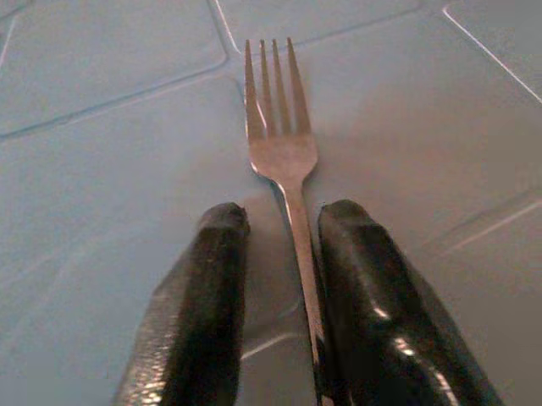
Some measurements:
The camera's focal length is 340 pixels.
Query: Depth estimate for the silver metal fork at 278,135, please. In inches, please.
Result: About 4.7 inches.
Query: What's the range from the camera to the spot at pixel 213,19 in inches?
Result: About 6.5 inches.
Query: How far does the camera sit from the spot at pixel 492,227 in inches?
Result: About 4.0 inches.
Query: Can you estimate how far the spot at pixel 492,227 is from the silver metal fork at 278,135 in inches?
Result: About 2.9 inches.
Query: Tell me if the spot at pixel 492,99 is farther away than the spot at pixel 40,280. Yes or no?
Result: Yes.
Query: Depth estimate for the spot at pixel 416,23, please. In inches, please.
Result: About 6.1 inches.
